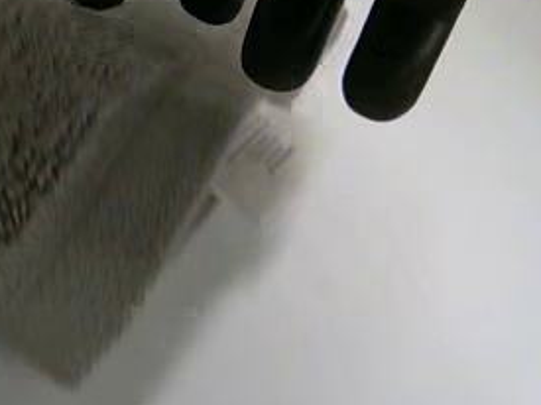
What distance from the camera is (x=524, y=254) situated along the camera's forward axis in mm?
312

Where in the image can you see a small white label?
[258, 152]

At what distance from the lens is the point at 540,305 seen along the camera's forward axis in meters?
0.301

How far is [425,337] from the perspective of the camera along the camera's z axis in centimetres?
25.0

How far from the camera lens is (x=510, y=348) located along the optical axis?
0.276 m

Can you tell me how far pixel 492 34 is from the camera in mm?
443

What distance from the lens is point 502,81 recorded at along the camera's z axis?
0.404 m

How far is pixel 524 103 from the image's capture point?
1.322ft
